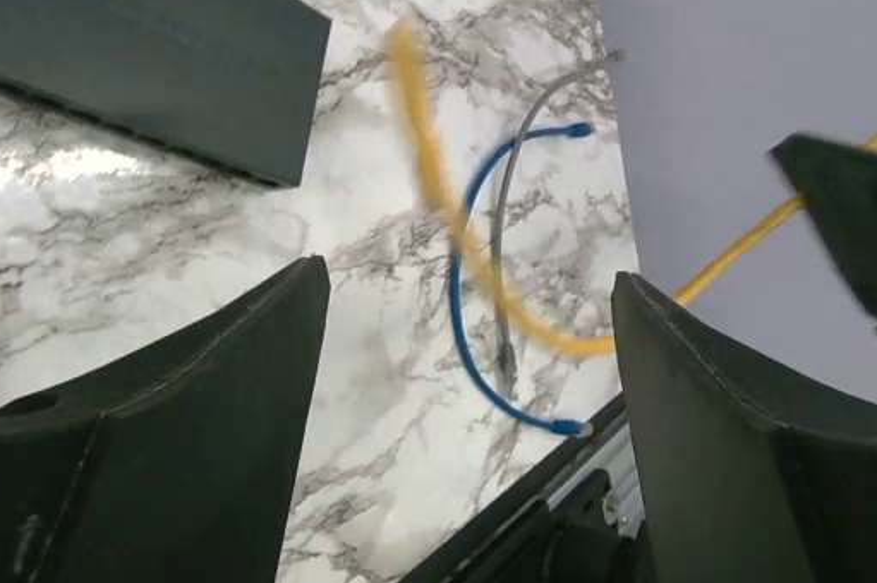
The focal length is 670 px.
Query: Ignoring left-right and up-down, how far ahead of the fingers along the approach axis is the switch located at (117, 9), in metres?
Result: Approx. 0.16 metres
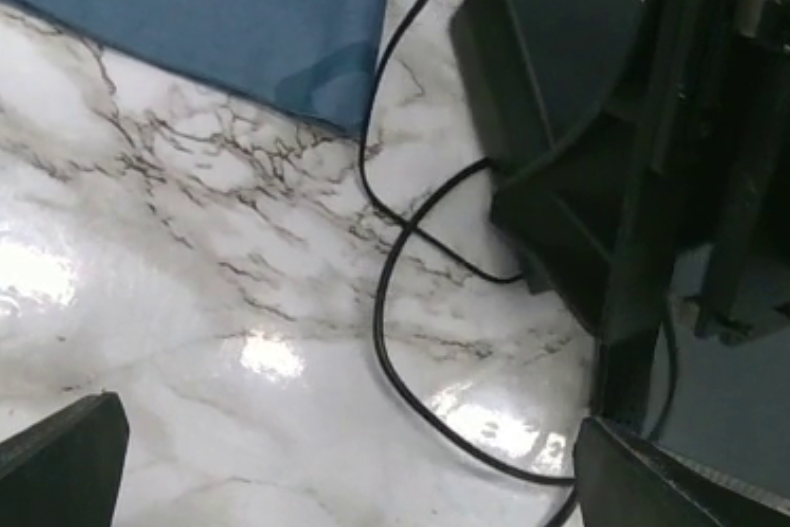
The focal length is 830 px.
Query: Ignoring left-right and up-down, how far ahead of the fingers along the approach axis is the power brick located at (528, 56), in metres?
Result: Approx. 0.16 metres
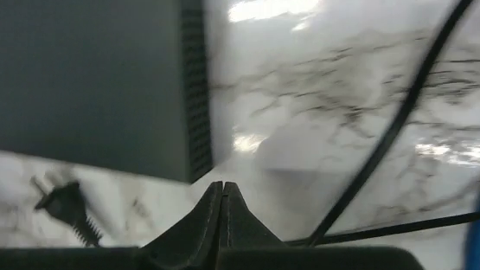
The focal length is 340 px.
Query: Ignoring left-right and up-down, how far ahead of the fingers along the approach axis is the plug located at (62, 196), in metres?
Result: Approx. 0.03 metres
